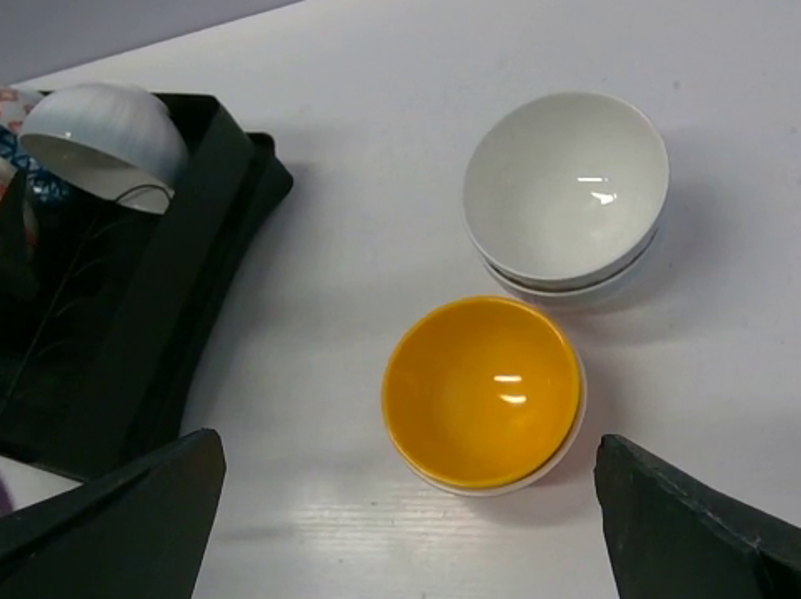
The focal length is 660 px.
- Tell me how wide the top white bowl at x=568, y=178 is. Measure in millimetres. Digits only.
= 115
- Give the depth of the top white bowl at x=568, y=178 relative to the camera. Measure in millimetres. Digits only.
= 416
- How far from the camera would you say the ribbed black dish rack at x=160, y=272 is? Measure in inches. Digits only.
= 17.4
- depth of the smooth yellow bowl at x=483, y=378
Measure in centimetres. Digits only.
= 40.3
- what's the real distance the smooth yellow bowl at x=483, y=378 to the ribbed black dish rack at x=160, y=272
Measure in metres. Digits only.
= 0.230
